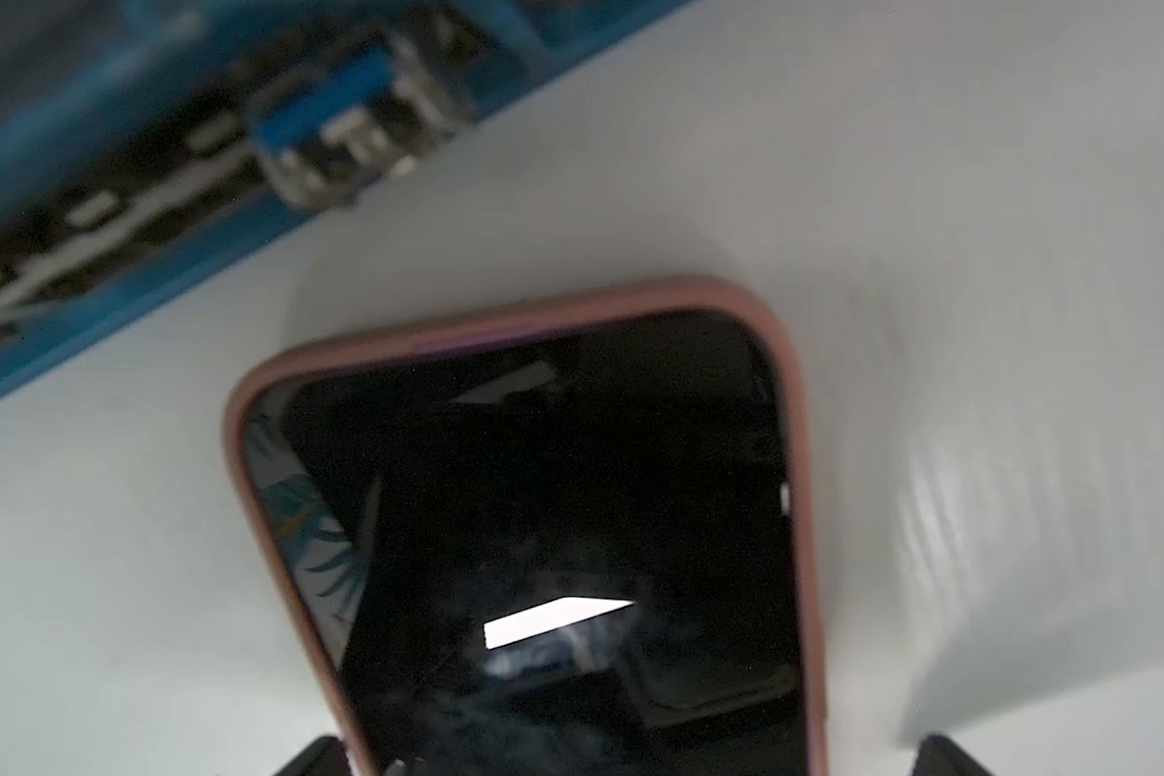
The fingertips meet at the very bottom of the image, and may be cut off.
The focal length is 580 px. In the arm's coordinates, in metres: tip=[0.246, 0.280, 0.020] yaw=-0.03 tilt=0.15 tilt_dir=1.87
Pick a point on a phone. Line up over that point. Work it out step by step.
Phone: pixel (524, 484)
Going straight down, the gripper lands at: (631, 765)
Error right in the image ≈ -0.014 m
Error up in the image ≈ 0.047 m
Image right, in the arm's axes = (cos(yaw), sin(yaw)) = (cos(-0.03), sin(-0.03)) = (1.000, -0.030)
Image up, in the arm's axes = (-sin(yaw), cos(yaw)) = (0.030, 1.000)
Move = error right × image right + error up × image up = -0.014 × (1.000, -0.030) + 0.047 × (0.030, 1.000) = (-0.013, 0.047) m
Target = tip + move = (0.246, 0.280) + (-0.013, 0.047) = (0.233, 0.327) m
Distance to move = √((-0.013)² + 0.047²) = 0.049 m
Lined up before moving (within 0.02 m)? 0.049 ≥ 0.02, so no
